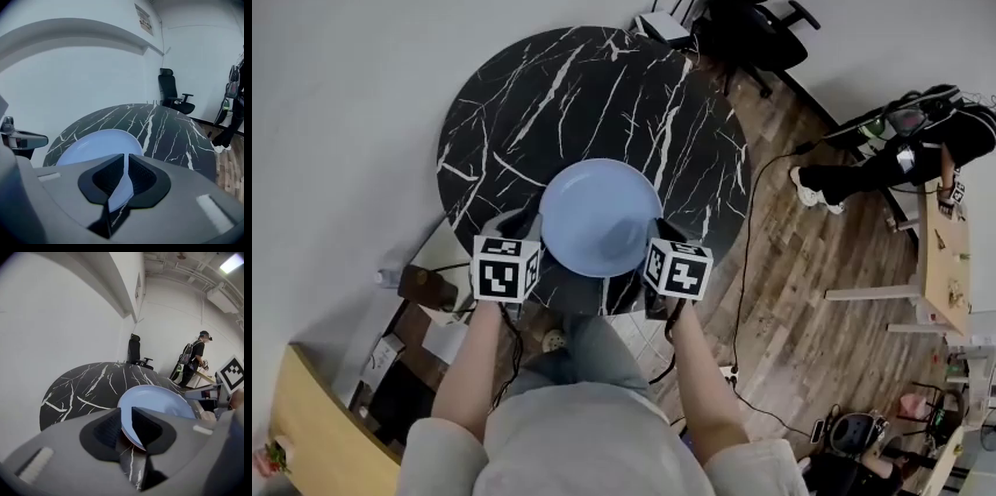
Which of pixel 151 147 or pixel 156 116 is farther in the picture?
pixel 156 116

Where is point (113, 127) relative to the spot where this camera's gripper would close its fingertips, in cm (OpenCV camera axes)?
(-4.3, -1.9, 24.7)

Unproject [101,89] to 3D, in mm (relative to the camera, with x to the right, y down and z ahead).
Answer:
(-192, -306, 617)

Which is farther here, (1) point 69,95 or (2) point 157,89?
(2) point 157,89

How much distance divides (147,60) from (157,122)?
1093 millimetres

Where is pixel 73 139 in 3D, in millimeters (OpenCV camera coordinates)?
(-251, 90, 327)

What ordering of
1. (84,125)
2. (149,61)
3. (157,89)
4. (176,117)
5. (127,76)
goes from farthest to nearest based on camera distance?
(157,89) → (149,61) → (127,76) → (84,125) → (176,117)

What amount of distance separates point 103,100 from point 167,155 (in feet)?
2.16

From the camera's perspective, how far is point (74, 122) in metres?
0.51

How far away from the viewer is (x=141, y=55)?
791 mm

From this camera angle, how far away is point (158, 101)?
128.7cm

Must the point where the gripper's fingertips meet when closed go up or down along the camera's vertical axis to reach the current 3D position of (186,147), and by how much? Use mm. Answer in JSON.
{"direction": "down", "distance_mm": 35}

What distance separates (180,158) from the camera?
0.15m

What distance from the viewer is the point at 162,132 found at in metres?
0.26

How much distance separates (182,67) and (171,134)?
1.64m

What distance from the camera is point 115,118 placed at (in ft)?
1.47

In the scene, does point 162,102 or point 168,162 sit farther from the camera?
point 162,102

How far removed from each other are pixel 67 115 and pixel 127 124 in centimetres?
48.0

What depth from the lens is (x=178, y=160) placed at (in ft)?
0.48

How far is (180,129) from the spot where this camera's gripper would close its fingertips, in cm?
27.5

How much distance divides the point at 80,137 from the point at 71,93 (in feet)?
1.21

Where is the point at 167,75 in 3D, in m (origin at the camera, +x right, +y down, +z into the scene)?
(0.894, -0.916, 1.079)

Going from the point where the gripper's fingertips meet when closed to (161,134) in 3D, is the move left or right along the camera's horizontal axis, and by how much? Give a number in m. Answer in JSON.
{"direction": "right", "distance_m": 0.150}

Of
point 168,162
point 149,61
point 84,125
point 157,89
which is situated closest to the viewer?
point 168,162

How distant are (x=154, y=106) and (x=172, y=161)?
0.45 meters

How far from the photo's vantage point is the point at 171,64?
1014mm

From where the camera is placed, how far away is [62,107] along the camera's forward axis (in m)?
0.45
